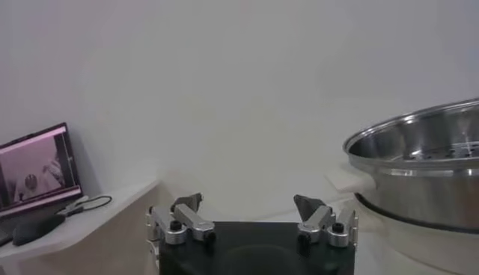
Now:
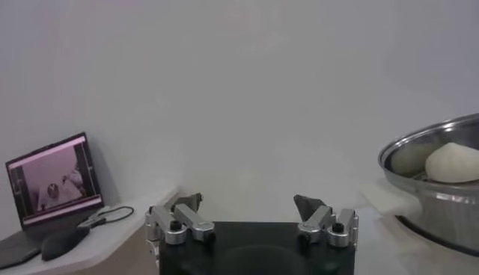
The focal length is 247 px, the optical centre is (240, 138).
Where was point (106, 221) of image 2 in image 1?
[83, 209]
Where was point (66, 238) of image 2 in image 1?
[39, 224]
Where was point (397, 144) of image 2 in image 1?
[363, 134]
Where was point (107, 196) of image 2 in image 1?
[86, 186]
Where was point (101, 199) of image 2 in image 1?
[80, 190]
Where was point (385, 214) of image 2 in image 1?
[342, 191]
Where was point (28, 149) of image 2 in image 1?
[6, 140]
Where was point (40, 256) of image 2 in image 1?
[11, 242]
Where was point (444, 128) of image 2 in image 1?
[406, 120]
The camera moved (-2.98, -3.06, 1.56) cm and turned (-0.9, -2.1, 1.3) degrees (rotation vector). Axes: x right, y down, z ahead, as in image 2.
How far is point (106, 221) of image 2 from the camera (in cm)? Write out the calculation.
Same point in image 1: (83, 209)
Lens distortion: small
Corrected for the turn = (83, 209) rotated by (0.9, 2.1, -1.3) degrees = (98, 207)
Parallax in y = 207 − 221 = -14 px
Pixels from centre = 207 − 138 = 69 px
Depth = (focal length × move down − pixels from centre × move ahead) ÷ parallax = (247 × (-3.06) − 69 × 1.56) ÷ (-14) = (-755.82 − 107.64) ÷ (-14) = -863.46 ÷ (-14) = 61.7 cm
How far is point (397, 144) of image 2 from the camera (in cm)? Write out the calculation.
Same point in image 1: (363, 134)
Lens distortion: small
Corrected for the turn = (363, 134) rotated by (0.9, 2.1, -1.3) degrees = (374, 127)
Parallax in x = 374 − 397 = -23 px
Pixels from centre = 374 − 240 = 134 px
Depth = (focal length × move right − pixels from centre × move ahead) ÷ parallax = (247 × (-2.98) − 134 × 1.56) ÷ (-23) = (-736.06 − 209.04) ÷ (-23) = -945.1 ÷ (-23) = 41.1 cm
